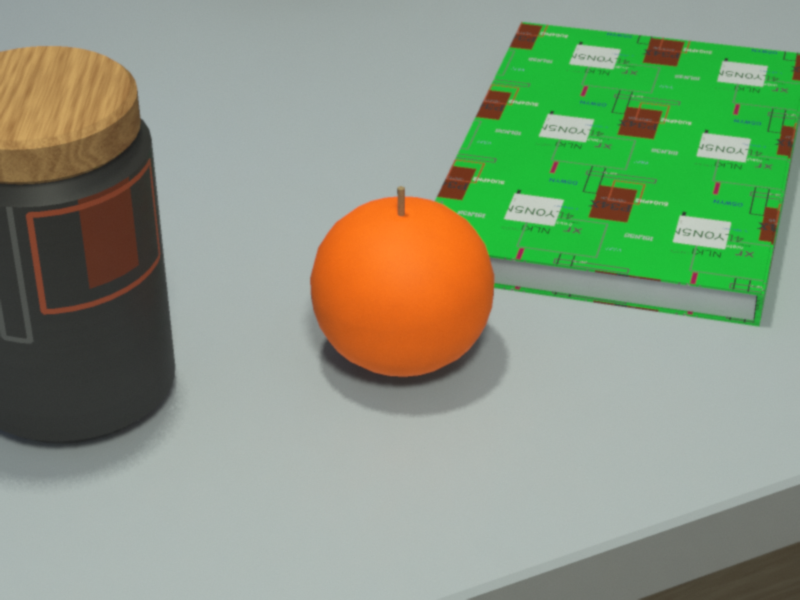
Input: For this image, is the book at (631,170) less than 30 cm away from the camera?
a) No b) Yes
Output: a) No
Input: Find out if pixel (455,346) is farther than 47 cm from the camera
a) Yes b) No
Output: a) Yes
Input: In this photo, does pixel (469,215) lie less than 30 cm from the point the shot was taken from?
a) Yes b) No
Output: b) No
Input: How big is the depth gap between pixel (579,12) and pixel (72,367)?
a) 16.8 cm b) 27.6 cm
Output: b) 27.6 cm
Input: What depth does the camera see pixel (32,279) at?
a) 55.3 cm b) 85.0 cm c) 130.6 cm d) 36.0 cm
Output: a) 55.3 cm
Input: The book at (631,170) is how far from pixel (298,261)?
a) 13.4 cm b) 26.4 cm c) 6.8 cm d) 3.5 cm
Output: a) 13.4 cm
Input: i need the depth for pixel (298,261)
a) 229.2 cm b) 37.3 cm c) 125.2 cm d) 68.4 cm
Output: d) 68.4 cm
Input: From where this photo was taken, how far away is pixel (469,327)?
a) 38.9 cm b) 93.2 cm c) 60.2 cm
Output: c) 60.2 cm
